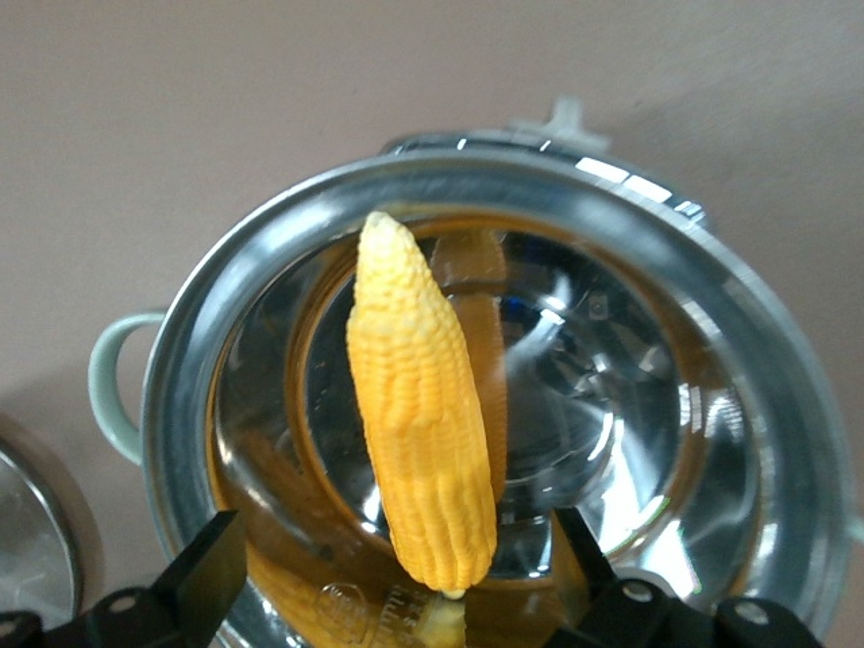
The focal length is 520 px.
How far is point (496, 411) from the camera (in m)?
0.216
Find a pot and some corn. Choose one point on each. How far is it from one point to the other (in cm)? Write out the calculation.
Pot: at (672, 411), depth ≈ 21.2 cm
Corn: at (419, 401), depth ≈ 16.2 cm
Offset in the image plane ≈ 10.2 cm
Depth offset = 21.2 - 16.2 = 5.0 cm
Total distance = √(offset in the image plane² + depth offset²) = √(10.2² + 5.0²) = 11.4 cm
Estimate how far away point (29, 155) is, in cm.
34.2
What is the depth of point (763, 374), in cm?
15.7
